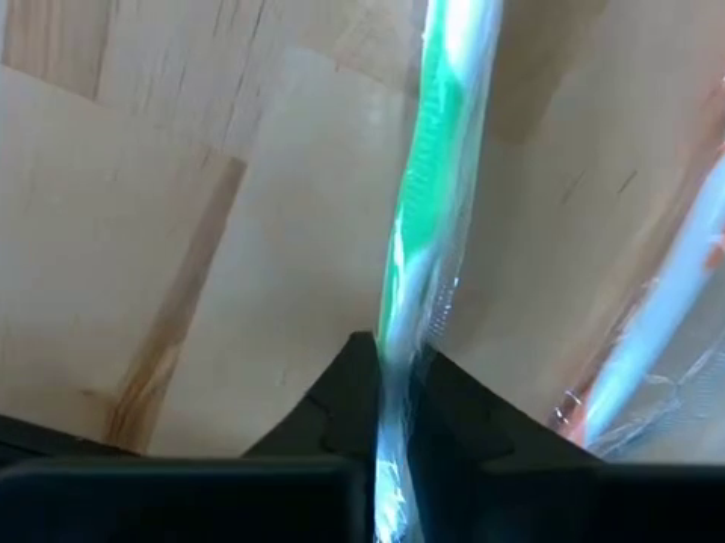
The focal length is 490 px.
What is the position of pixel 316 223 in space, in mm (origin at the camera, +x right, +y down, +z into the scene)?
(-8, -8, 87)

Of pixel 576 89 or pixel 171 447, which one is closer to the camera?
pixel 576 89

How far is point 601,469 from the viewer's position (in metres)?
0.036

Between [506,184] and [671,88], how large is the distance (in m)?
0.028

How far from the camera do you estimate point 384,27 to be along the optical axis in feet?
0.240

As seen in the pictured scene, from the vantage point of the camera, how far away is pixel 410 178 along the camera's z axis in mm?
84

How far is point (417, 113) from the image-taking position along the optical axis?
0.079m

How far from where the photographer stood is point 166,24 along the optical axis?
71mm

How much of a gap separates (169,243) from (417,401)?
0.170 ft

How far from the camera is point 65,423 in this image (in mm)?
106

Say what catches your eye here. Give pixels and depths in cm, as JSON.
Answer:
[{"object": "wrapped handle", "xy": [402, 326], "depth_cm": 9.6}, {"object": "green-and-white toothbrush", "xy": [432, 166], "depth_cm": 8.3}]

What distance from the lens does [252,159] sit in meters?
0.081

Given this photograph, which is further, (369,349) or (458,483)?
(369,349)

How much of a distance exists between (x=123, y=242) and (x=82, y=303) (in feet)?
0.056

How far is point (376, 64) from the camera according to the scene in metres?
0.075

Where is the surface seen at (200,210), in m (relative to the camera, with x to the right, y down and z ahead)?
(-0.029, -0.011, 0.085)

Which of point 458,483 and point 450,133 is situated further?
point 450,133
